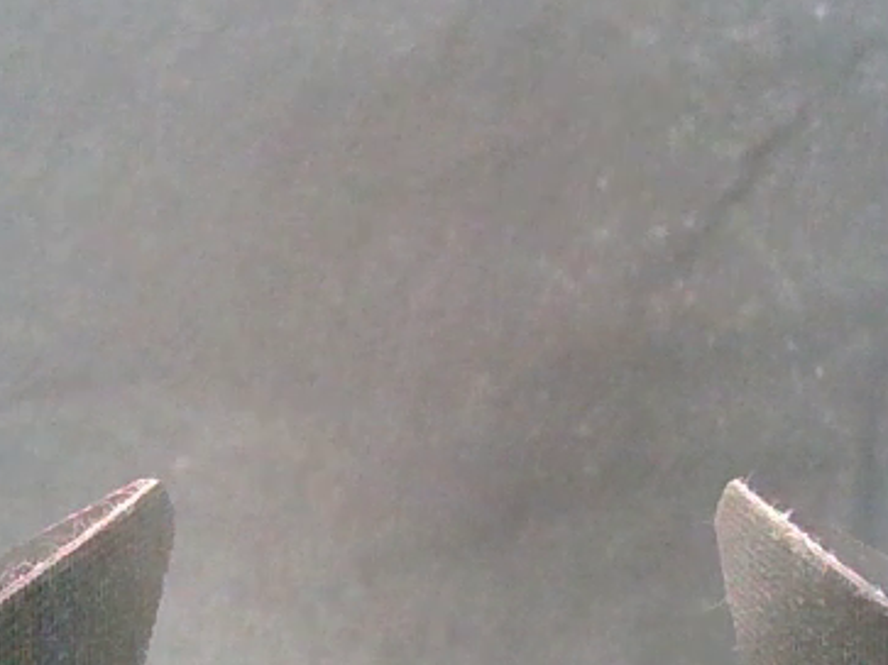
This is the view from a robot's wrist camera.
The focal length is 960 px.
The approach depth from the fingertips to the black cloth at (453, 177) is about 134 mm.
